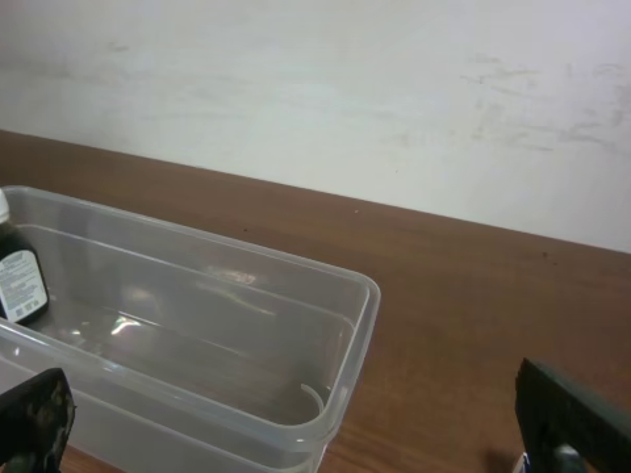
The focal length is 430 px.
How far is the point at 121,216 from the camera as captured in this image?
311mm

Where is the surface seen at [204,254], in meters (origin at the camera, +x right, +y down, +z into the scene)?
(-0.081, 0.013, 0.303)

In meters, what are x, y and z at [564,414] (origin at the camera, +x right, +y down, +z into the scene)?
(0.044, 0.032, 0.079)

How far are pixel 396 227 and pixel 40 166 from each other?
1.860 ft

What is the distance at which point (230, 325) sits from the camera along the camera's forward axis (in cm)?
32.7

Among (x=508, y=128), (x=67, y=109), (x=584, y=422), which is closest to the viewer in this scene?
(x=584, y=422)

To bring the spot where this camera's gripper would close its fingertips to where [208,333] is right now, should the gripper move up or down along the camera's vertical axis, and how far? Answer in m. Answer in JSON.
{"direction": "down", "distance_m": 0.044}

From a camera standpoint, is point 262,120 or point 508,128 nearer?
point 508,128

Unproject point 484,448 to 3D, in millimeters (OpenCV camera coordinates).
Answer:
(112, 142, 295)

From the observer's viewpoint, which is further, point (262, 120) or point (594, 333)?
point (262, 120)

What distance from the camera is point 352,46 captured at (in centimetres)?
55.5

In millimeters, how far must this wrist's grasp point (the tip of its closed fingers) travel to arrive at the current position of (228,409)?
99

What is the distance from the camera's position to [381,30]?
537mm

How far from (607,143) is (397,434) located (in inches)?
17.32

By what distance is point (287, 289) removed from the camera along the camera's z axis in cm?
29.3

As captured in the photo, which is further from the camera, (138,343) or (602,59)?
(602,59)

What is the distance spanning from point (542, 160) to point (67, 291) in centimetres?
55.6

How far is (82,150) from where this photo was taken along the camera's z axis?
72.8cm

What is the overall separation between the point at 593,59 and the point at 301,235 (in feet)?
1.235

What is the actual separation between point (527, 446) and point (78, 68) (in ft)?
2.675

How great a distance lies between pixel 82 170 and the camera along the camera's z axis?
650 mm

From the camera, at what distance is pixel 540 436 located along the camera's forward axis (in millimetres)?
85

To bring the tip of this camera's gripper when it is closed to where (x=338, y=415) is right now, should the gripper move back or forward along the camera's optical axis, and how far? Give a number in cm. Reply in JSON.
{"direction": "forward", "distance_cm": 9.0}

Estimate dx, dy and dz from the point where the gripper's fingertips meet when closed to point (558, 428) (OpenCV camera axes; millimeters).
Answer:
(52, 0, -14)

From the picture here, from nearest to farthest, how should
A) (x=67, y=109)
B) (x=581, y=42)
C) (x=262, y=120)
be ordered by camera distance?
(x=581, y=42)
(x=262, y=120)
(x=67, y=109)

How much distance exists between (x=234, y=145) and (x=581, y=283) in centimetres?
49.9

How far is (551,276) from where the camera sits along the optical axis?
511 millimetres
